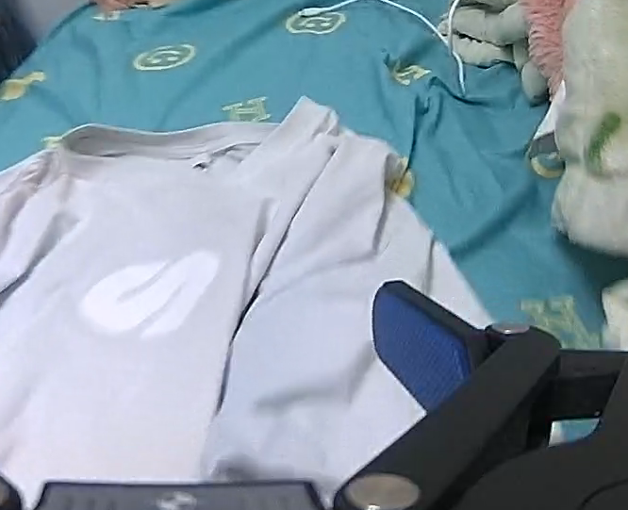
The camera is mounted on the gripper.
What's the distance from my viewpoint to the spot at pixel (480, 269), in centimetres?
46.3 cm
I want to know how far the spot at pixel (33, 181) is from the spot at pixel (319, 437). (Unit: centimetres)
35.7 cm
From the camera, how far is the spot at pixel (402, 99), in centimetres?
60.3 cm
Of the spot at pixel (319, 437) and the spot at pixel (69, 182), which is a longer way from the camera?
the spot at pixel (69, 182)
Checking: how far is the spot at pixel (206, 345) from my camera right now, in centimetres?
38.6 cm
